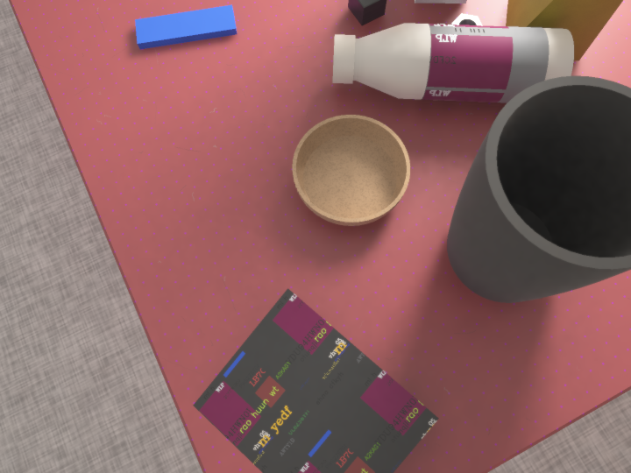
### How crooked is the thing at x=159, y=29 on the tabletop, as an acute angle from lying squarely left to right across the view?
10 degrees

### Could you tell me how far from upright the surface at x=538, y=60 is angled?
64 degrees

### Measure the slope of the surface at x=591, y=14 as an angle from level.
90 degrees

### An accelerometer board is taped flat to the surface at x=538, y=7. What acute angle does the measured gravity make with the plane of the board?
15 degrees

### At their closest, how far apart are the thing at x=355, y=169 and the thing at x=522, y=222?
3.1 cm

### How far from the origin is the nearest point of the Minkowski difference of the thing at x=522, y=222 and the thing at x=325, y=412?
7.1 cm

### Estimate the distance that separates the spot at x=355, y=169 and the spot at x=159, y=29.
17.2 cm

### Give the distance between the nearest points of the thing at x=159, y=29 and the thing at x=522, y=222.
19.7 cm

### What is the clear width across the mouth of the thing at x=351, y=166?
6.8 cm

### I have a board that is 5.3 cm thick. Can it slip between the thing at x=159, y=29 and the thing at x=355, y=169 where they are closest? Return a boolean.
true

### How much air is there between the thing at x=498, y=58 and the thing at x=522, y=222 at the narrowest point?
5.5 cm

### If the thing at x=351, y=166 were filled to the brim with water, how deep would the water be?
1.6 cm

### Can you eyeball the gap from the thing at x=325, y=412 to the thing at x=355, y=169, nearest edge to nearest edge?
5.0 cm

